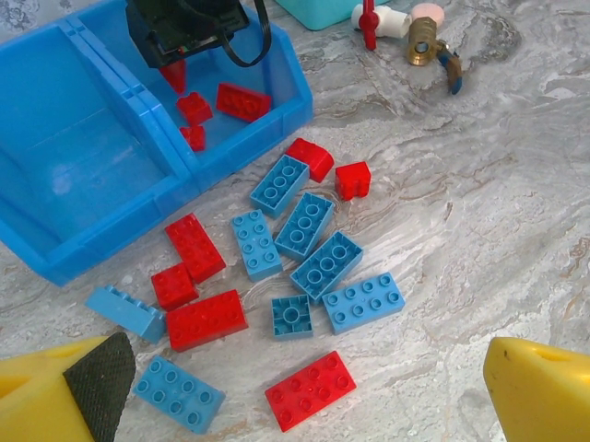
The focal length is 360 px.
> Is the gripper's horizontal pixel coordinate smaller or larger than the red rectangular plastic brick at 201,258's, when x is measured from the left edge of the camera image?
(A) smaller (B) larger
(B) larger
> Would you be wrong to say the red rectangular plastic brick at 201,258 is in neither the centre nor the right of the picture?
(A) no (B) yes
(A) no
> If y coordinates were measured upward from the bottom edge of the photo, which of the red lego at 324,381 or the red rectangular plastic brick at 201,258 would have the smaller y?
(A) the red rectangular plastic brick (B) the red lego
(B) the red lego
